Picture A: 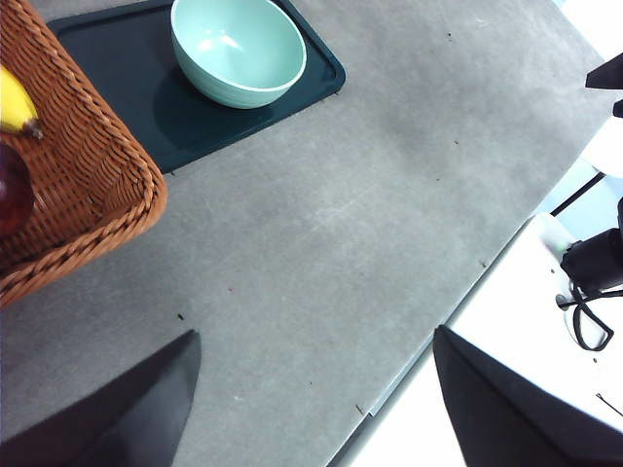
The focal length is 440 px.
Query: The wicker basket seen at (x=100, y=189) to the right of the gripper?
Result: no
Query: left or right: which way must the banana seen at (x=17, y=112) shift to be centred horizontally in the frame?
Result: right
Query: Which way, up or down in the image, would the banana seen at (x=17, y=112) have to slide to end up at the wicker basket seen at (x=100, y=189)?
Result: down
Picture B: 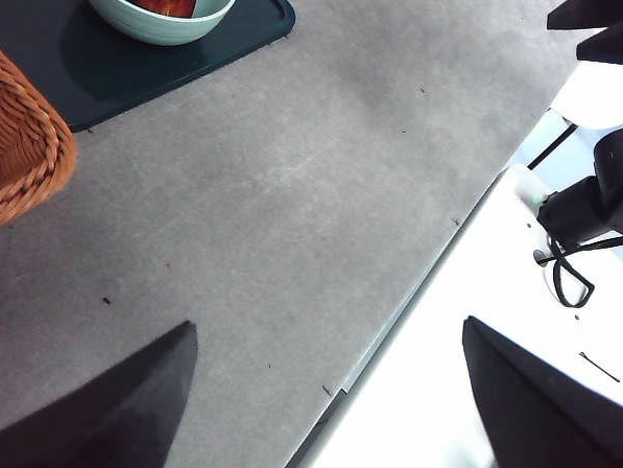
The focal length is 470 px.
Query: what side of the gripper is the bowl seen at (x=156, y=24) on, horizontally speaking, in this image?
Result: left
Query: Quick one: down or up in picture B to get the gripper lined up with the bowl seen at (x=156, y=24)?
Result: up
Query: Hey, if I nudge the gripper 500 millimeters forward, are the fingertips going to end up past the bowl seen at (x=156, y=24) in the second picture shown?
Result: yes
